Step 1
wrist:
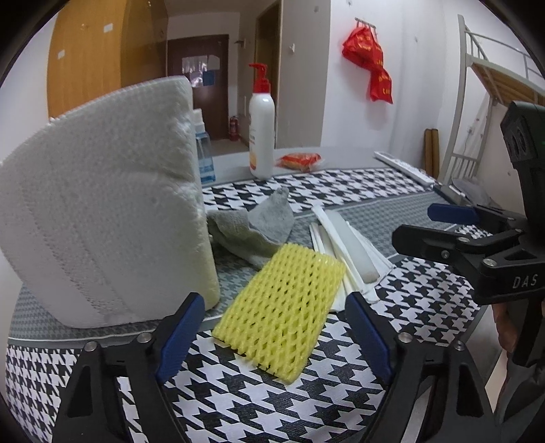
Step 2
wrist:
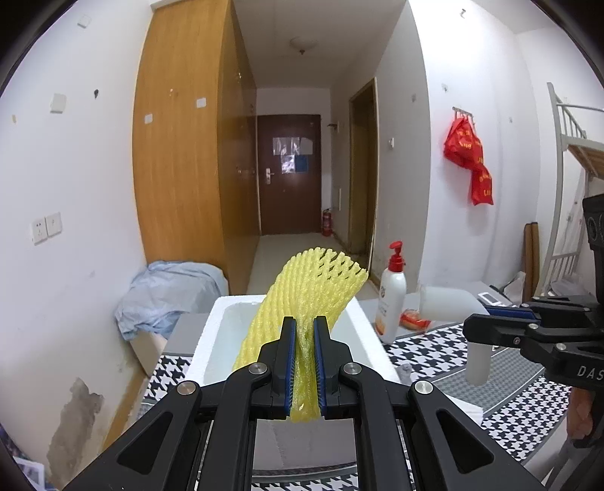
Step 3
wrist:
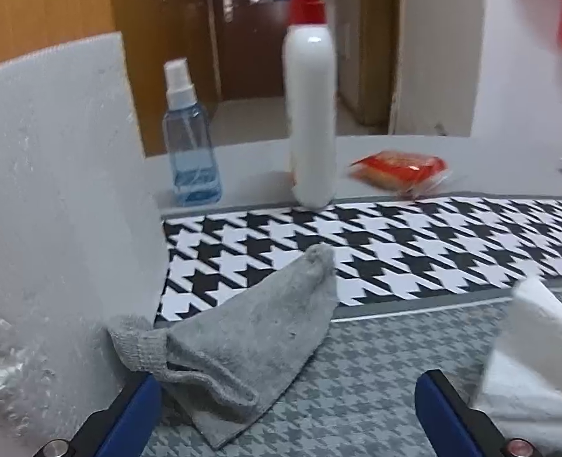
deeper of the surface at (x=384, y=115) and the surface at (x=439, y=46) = The surface at (x=384, y=115).
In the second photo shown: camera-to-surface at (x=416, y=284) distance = 151.2 centimetres.
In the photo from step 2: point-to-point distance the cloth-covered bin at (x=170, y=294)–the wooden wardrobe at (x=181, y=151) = 81.5 centimetres.
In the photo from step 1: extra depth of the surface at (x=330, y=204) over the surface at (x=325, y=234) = 5.6 centimetres.
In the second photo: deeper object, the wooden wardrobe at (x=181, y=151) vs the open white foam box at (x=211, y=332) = The wooden wardrobe.
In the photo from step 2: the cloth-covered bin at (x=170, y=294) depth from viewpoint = 105.4 centimetres.
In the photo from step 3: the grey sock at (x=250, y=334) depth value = 17.3 centimetres.
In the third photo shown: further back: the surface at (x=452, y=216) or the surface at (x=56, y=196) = The surface at (x=452, y=216).
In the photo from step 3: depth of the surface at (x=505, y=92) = 110.1 centimetres.
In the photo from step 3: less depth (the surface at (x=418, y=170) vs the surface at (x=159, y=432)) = The surface at (x=159, y=432).
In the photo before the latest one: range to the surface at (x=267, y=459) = 17.7 centimetres.
